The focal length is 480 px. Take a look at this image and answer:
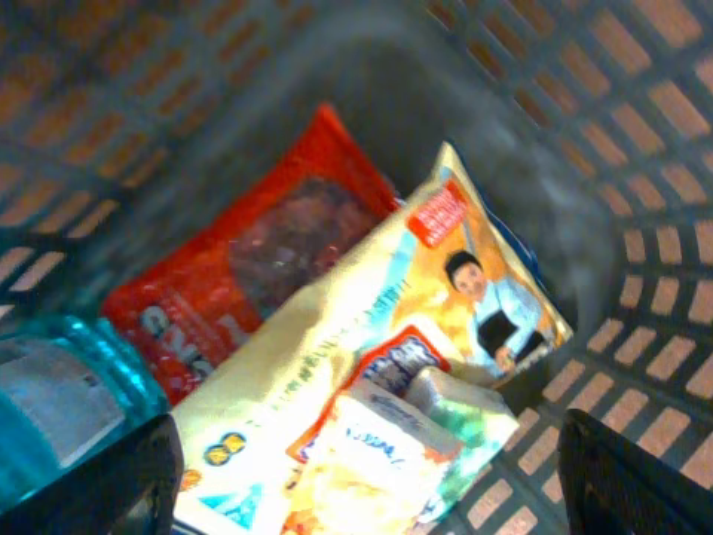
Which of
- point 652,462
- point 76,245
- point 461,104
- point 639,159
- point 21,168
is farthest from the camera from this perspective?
point 461,104

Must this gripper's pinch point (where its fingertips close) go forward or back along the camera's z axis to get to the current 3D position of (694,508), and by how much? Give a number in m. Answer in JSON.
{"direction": "back", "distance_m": 0.038}

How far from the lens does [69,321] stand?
0.254 m

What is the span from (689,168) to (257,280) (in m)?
0.203

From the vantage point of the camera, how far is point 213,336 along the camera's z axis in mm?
242

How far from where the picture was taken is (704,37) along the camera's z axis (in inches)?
6.22

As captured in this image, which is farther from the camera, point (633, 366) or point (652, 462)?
point (633, 366)

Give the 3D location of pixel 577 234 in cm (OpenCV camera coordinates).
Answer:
(13.1, -2.0, 28.0)

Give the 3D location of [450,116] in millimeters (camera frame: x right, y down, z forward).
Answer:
(55, -87, 278)

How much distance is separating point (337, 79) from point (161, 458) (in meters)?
0.233

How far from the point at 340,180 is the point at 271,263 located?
0.054m

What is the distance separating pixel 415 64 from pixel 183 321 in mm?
189

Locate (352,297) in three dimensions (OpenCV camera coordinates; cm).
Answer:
(-0.1, 1.3, 21.1)

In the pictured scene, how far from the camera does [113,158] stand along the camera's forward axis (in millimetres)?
216

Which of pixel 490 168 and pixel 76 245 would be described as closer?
pixel 76 245

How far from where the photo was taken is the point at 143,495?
0.081 m

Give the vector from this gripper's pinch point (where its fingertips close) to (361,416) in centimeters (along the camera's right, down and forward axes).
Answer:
(0.0, 2.8, 10.4)

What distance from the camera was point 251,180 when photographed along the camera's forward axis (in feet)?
0.884

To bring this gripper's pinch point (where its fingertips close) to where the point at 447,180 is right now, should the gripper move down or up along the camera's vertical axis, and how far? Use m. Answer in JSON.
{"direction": "up", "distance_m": 0.072}

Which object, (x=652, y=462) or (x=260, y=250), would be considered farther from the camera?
(x=260, y=250)

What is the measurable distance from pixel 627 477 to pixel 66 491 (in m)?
0.079

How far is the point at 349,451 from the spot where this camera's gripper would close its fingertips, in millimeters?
120

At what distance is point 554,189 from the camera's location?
27.7 cm

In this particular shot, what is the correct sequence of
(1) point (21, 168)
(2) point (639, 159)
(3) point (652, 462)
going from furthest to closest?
(2) point (639, 159)
(1) point (21, 168)
(3) point (652, 462)

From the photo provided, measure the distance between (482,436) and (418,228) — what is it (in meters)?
0.105

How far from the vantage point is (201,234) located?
0.242 meters

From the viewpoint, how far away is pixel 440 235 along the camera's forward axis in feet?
0.689
